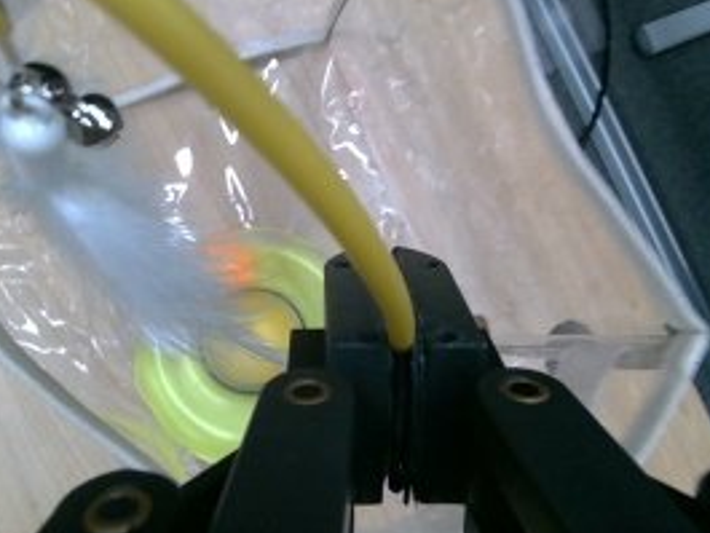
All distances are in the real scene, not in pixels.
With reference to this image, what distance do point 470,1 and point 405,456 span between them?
0.424 m

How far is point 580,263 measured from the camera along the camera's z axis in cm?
44.3

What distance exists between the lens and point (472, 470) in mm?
78

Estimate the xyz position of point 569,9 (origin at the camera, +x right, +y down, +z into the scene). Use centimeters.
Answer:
(46.7, -56.2, 127.1)

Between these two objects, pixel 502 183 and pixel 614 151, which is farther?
pixel 614 151

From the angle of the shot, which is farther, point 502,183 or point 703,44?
point 703,44

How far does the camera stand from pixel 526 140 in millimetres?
438

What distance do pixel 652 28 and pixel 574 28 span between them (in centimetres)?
17.4

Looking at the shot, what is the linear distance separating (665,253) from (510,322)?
40.46 inches

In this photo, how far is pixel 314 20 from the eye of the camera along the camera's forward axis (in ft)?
1.296

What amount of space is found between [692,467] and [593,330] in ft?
0.444

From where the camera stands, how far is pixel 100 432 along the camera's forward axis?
0.331 metres

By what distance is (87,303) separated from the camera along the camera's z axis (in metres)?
0.338

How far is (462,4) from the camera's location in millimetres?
431

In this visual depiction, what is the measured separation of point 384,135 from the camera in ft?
1.325

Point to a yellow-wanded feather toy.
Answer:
[223, 81]

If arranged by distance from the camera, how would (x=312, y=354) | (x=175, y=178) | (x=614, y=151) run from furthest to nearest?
1. (x=614, y=151)
2. (x=175, y=178)
3. (x=312, y=354)

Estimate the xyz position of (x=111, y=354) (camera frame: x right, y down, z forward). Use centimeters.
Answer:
(-14.4, 5.2, 34.0)
